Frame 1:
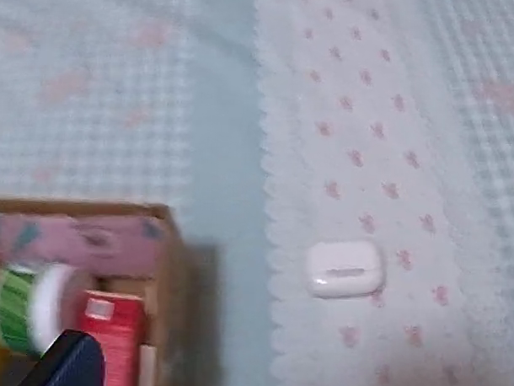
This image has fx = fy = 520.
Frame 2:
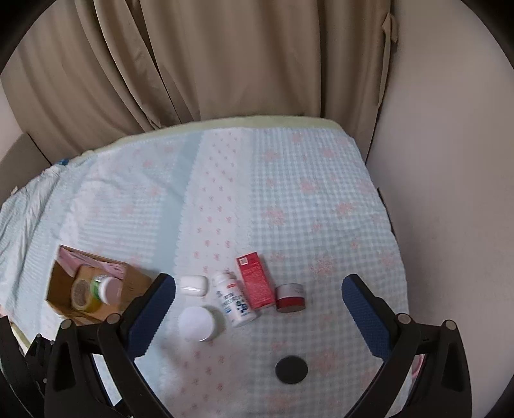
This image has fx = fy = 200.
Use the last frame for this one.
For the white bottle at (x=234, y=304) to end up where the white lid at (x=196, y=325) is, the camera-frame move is 66 millimeters left, 43 millimeters down and 12 millimeters back.
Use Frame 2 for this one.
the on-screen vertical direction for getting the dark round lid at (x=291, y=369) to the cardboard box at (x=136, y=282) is up
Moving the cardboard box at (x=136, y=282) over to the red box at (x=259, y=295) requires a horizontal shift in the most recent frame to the right.
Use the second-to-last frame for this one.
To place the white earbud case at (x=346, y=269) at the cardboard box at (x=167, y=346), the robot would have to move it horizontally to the left in the image.
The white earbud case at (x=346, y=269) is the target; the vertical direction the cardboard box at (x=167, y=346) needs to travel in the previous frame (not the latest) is up.
